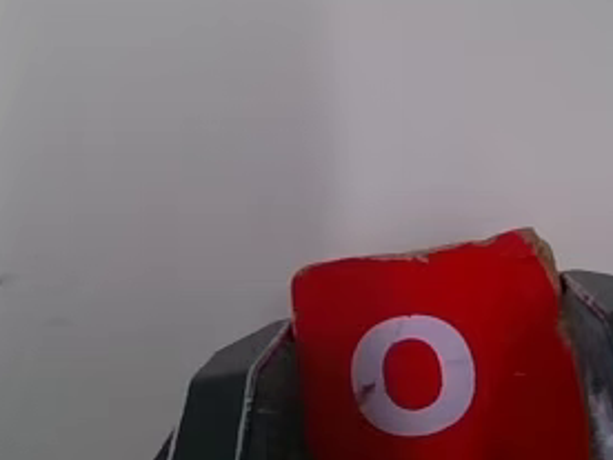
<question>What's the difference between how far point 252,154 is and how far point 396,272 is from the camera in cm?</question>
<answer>roughly 2.5 cm</answer>
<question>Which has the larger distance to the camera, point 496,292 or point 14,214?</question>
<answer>point 14,214</answer>
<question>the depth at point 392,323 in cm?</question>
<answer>roughly 10.0 cm</answer>
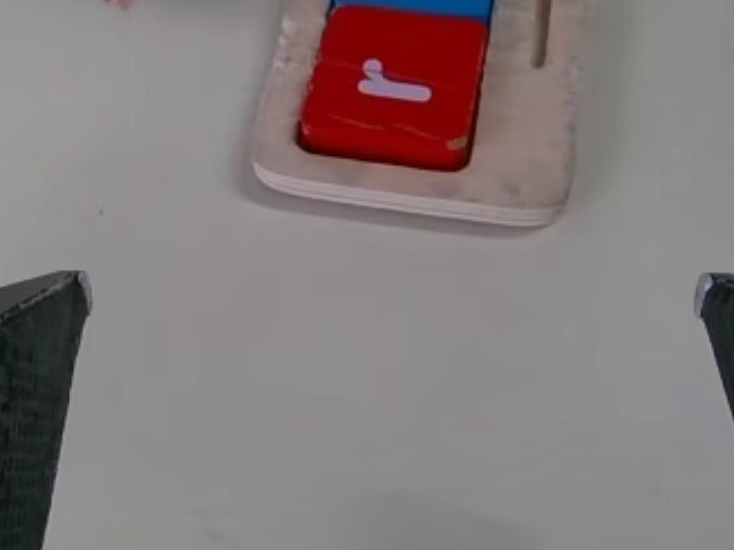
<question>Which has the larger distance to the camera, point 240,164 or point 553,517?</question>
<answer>point 240,164</answer>
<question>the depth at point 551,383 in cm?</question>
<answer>roughly 14.4 cm</answer>
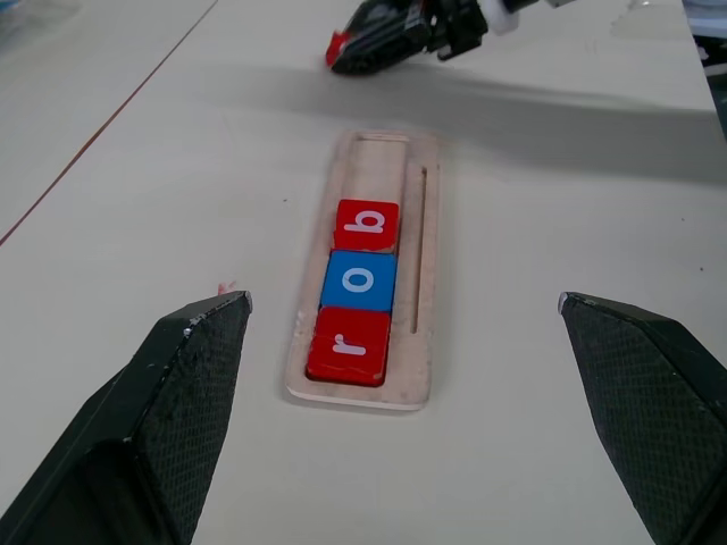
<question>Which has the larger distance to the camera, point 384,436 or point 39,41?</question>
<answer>point 39,41</answer>
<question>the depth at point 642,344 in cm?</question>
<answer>roughly 7.4 cm</answer>
